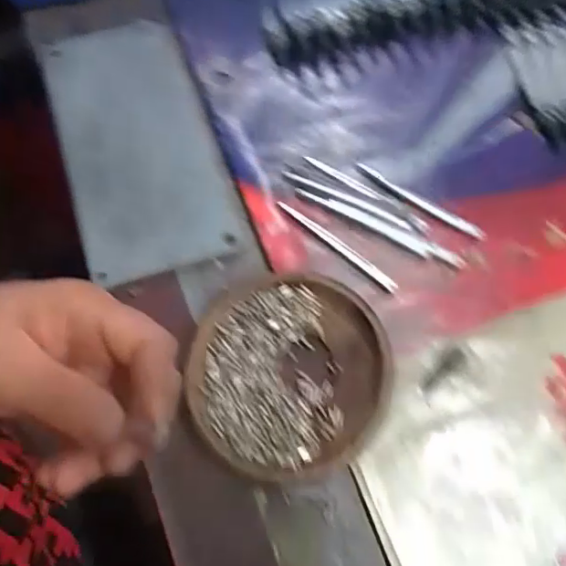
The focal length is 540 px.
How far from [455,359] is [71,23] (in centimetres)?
36.1

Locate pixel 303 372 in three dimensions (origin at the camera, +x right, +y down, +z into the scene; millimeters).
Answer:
(12, 52, 312)

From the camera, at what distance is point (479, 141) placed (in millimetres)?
378

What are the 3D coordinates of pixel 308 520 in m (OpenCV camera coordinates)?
(0.013, 0.128, 0.291)

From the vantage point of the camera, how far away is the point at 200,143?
36.7 centimetres

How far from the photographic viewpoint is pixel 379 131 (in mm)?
376

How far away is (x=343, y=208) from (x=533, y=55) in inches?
7.56

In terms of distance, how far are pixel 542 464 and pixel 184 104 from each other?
31.9 cm

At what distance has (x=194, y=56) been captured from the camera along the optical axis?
1.292ft

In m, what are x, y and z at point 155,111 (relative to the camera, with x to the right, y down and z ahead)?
(-0.087, -0.117, 0.371)

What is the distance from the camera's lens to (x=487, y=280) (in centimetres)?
34.2

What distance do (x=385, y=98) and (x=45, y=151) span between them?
39.6 cm

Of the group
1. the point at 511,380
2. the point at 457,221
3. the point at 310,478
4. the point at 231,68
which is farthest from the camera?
the point at 231,68

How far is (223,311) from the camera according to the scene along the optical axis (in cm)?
31.8

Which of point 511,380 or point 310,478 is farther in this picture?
point 511,380

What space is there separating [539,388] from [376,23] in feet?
0.899

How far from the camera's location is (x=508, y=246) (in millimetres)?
351

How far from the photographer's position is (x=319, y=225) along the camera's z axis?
35.0 cm

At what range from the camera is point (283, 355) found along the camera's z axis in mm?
314

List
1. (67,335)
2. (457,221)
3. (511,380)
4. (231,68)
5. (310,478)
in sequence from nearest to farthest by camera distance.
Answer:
(67,335) < (310,478) < (511,380) < (457,221) < (231,68)

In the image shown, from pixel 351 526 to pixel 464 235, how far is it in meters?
0.190

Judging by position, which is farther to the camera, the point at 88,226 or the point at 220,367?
the point at 88,226
